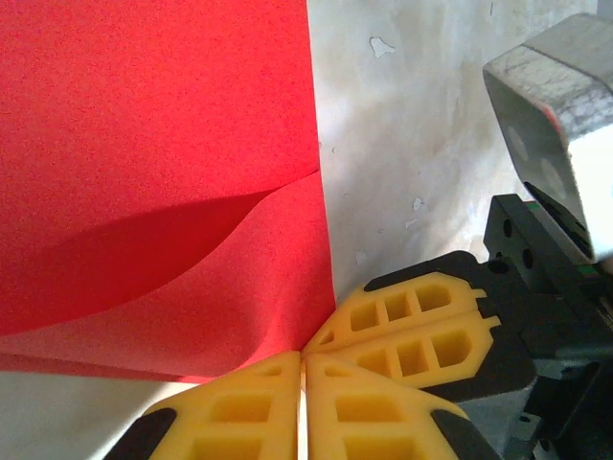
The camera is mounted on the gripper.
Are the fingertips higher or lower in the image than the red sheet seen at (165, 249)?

lower

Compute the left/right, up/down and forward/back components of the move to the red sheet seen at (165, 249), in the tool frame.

0.032 m left / 0.030 m up / 0.007 m forward

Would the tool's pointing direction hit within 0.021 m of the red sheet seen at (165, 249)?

nope

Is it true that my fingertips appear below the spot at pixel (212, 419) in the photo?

nope

